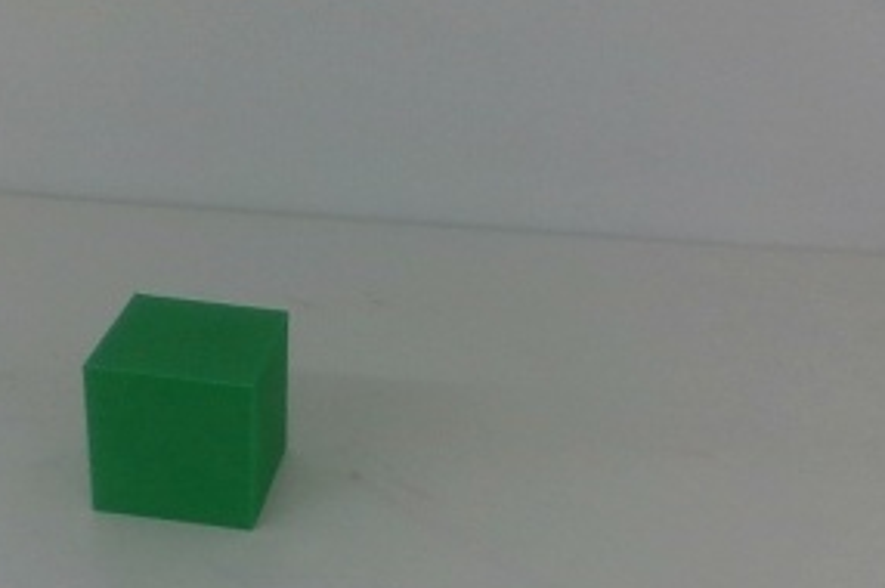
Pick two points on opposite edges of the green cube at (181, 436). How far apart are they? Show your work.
Physical size ≈ 6.7 cm
Edges: (172, 518), (197, 303)
Size in the image = √((197 - 172)² + (518 - 303)²) = 216 px
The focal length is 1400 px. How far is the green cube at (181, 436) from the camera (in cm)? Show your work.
Depth = focal length × physical size / size in the image = 1400 × 6.7 / 216 = 43.4 cm
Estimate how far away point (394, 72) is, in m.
0.611
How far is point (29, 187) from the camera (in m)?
0.642
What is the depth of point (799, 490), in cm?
46.4
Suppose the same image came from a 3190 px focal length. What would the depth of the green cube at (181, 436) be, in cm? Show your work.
Depth = focal length × physical size / size in the image = 3190 × 6.7 / 216 = 98.9 cm
